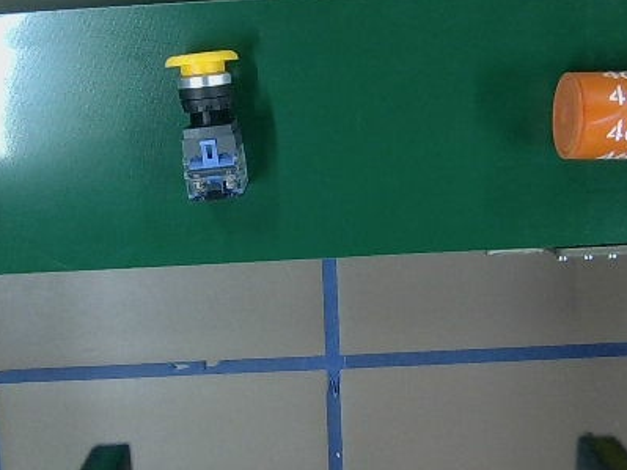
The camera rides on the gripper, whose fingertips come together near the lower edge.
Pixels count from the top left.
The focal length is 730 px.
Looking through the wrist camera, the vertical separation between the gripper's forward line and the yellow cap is 4.0 inches up.
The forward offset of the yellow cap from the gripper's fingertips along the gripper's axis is 9.5 inches.
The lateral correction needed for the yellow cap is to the left.
